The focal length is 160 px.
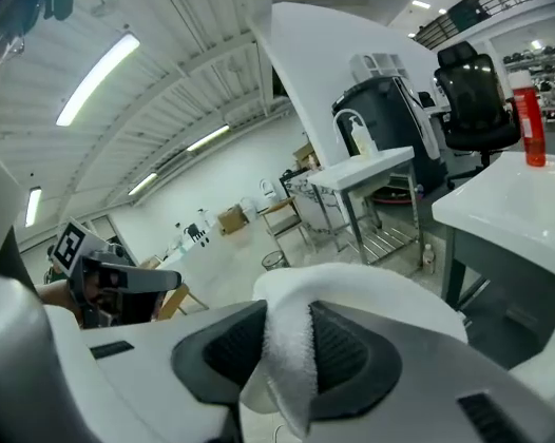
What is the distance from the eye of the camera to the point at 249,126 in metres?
4.312

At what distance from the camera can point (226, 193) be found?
5039mm

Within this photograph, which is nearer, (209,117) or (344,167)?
(344,167)

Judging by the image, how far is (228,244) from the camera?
12.635ft

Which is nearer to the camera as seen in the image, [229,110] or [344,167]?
[344,167]

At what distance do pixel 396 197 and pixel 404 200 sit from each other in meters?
0.078

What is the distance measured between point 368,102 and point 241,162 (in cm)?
437.8

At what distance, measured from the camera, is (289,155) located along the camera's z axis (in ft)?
15.633

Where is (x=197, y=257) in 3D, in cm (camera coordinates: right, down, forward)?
(-128.8, 58.2, 240.8)

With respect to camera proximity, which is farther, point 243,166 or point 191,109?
point 243,166

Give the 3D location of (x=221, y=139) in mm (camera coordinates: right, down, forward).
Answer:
(-1717, -2453, 4391)

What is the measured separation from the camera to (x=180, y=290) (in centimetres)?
140.5

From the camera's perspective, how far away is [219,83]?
2.269m

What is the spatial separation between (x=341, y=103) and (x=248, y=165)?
4.027m

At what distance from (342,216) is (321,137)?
0.903 m

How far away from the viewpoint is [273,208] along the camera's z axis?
144.7cm

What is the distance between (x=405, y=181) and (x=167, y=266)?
9.392 feet

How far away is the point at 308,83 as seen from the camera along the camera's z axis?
1245 mm

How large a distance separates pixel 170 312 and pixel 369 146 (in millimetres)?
2048

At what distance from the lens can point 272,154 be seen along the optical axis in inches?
186.78

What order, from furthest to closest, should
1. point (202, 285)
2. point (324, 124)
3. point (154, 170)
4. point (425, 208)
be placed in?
point (154, 170) > point (202, 285) > point (324, 124) > point (425, 208)

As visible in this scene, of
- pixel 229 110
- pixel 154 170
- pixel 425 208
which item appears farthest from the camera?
pixel 154 170

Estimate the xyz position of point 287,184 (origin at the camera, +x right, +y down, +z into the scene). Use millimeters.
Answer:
(104, -399, 1661)
